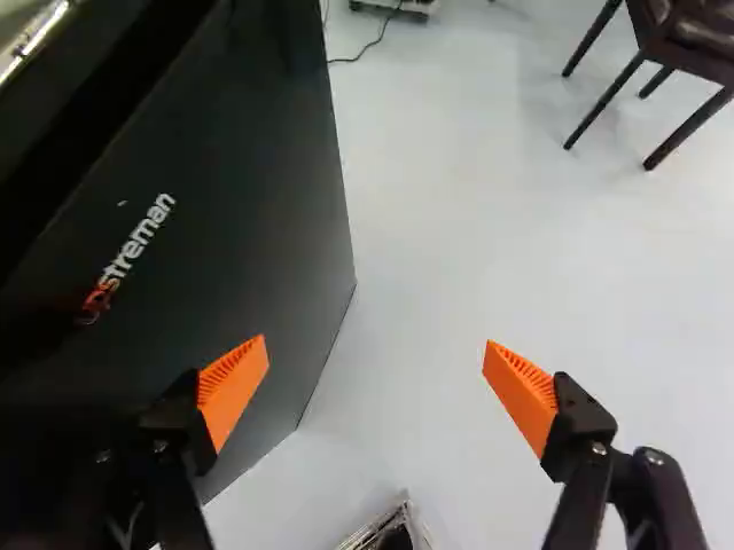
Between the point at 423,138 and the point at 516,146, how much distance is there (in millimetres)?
376

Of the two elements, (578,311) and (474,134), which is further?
(474,134)

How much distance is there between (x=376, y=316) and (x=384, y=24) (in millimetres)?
1403

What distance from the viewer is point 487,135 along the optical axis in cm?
110.5

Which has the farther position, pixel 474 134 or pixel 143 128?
pixel 474 134

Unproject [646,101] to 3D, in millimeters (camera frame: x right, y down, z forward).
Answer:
(1233, -852, 1211)

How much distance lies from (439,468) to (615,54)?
199.0cm

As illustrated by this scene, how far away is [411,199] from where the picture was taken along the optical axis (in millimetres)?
1003

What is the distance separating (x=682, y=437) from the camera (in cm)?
79.0

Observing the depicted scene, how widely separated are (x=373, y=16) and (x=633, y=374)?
182.9 centimetres

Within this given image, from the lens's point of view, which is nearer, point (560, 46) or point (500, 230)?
point (500, 230)

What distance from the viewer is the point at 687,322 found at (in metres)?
0.901

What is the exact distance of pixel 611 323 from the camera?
889mm

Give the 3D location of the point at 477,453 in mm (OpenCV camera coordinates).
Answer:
(275, 460, 755)

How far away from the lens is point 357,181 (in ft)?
3.336

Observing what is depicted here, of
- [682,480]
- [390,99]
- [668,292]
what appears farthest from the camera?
[390,99]

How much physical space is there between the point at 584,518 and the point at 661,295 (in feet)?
4.095

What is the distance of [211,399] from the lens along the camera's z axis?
123mm

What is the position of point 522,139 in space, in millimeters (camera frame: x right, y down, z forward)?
(588, -600, 1108)

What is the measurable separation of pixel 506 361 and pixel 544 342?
851 mm

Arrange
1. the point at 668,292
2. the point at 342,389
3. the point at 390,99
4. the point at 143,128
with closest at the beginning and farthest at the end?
the point at 143,128 < the point at 342,389 < the point at 668,292 < the point at 390,99

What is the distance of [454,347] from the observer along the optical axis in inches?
33.29

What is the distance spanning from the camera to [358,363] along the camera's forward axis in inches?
32.26
